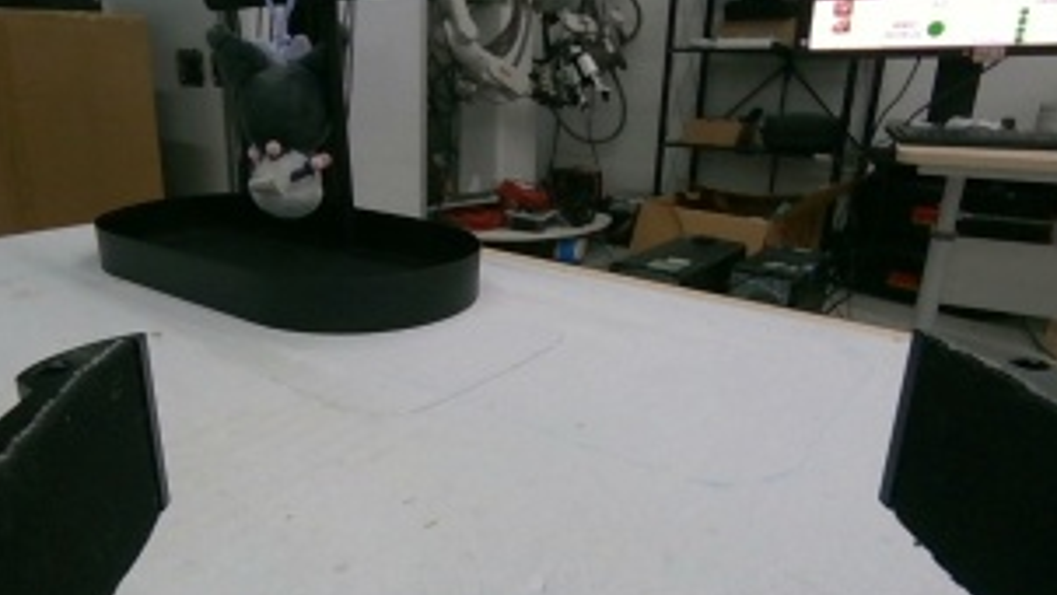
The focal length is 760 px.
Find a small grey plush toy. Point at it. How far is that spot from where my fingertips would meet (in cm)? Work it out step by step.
Where the fingertips would meet: pixel (500, 390), depth ~ 11.2 cm
Small grey plush toy: pixel (267, 71), depth ~ 49.0 cm
Forward = object depth - fingertip depth = 49.0 - 11.2 = 37.8 cm
Right of the fingertips ~ -12.0 cm
Down from the fingertips ~ -17.8 cm
Total distance = sqrt(forward**2 + right**2 + down**2) = sqrt(37.8**2 + (-12.0)**2 + (-17.8)**2) = 43.5 cm
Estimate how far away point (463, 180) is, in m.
3.21
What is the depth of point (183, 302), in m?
0.44
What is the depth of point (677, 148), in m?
3.23
